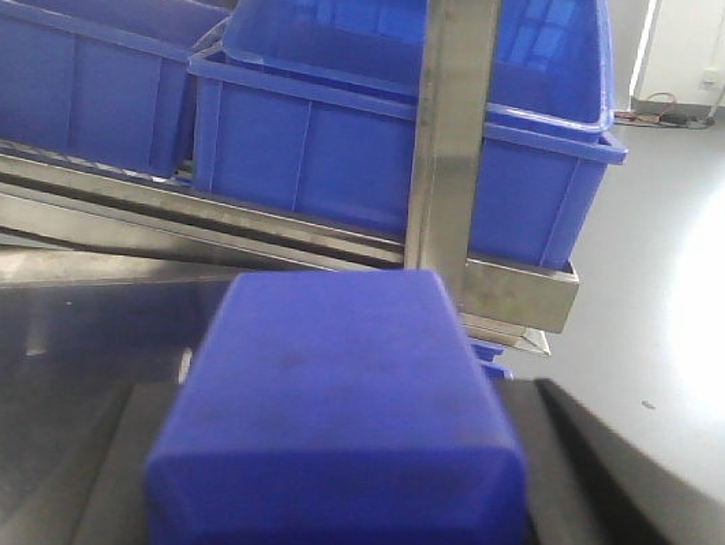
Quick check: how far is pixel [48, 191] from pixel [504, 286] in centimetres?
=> 52.1 centimeters
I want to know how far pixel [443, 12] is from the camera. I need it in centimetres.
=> 59.9 centimeters
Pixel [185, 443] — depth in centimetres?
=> 7.5 centimeters
